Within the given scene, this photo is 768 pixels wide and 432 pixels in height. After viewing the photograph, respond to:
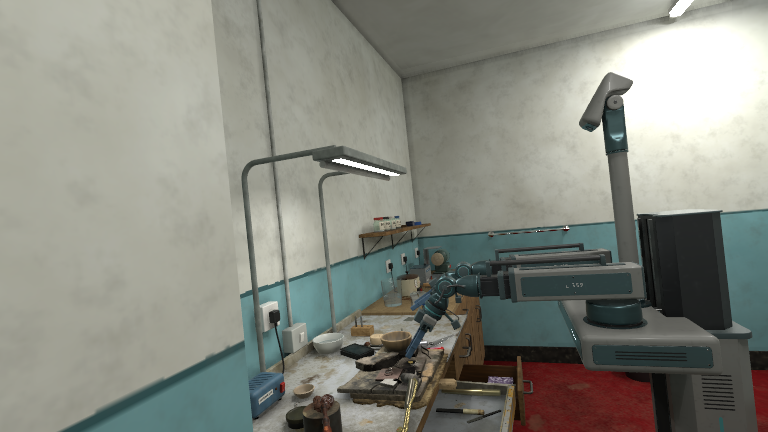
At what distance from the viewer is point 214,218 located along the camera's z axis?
62.5 cm

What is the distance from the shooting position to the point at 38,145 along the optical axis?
401mm

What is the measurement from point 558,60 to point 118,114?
315.7 cm

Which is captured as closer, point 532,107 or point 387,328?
point 387,328

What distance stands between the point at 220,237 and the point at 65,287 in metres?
0.238

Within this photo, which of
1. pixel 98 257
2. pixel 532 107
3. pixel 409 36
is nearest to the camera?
pixel 98 257

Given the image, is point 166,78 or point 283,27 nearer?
point 166,78

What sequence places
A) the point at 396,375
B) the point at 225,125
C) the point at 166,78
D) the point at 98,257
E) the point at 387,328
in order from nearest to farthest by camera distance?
the point at 98,257, the point at 166,78, the point at 396,375, the point at 225,125, the point at 387,328

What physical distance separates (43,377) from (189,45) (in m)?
0.510

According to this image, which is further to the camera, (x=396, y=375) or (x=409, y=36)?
(x=409, y=36)

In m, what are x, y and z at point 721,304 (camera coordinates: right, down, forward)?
(0.894, 0.234, 0.967)

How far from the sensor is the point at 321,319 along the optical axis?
1.626 metres

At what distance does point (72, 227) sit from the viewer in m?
0.424

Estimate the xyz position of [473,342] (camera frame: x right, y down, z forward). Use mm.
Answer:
(614, 868, 2504)

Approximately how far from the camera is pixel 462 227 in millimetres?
3174

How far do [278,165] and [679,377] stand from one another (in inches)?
57.11

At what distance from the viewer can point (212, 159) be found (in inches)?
24.96

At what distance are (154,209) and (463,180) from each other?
284.3cm

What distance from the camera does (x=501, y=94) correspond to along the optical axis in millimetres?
3038

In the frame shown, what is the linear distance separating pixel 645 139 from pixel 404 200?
6.073ft

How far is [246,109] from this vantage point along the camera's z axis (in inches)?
50.90

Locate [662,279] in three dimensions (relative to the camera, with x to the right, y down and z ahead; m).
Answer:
(0.789, 0.180, 1.034)

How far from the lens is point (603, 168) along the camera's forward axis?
9.192 feet
